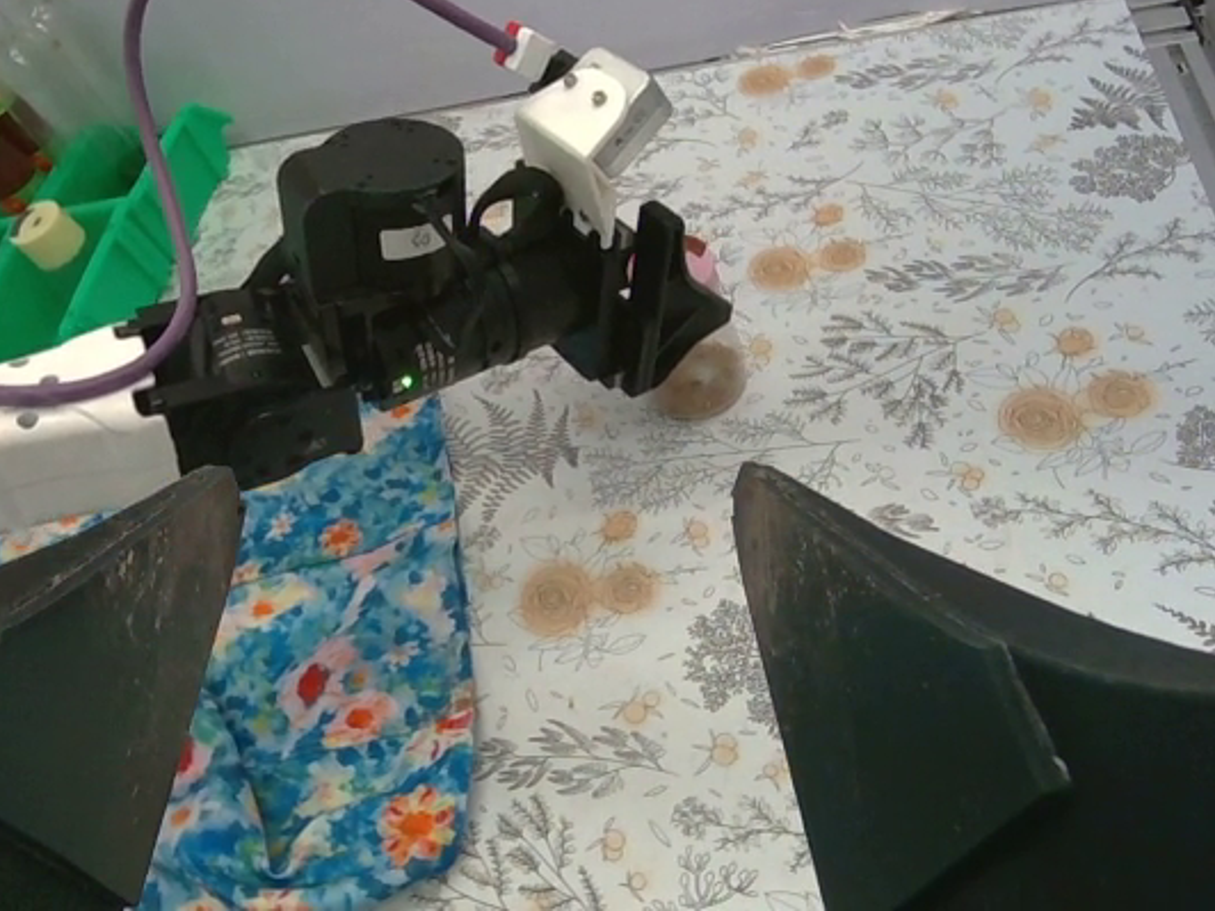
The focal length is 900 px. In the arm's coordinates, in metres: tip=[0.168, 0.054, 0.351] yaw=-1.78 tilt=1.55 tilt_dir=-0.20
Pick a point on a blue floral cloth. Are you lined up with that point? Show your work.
Blue floral cloth: pixel (320, 786)
Where the gripper would land, going straight down: (736, 863)
Offset right in the picture ≈ -0.210 m
Offset up in the picture ≈ 0.047 m
Picture right, in the arm's axes = (cos(yaw), sin(yaw)) = (cos(-1.78), sin(-1.78)) = (-0.208, -0.978)
Picture up, in the arm's axes = (-sin(yaw), cos(yaw)) = (0.978, -0.208)
Move = offset right × picture right + offset up × picture up = -0.210 × (-0.208, -0.978) + 0.047 × (0.978, -0.208) = (0.090, 0.196) m
New position = tip + move = (0.168, 0.054) + (0.090, 0.196) = (0.258, 0.250) m
Distance to move = √(0.090² + 0.196²) = 0.216 m
Lined up (within 0.02 m)? 0.216 ≥ 0.02, so no
